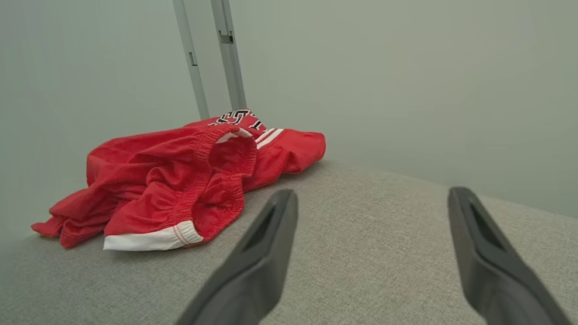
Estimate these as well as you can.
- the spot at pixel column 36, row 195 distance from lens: 0.739 meters.
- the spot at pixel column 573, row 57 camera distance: 0.507 meters.
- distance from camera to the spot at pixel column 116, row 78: 0.829 meters.
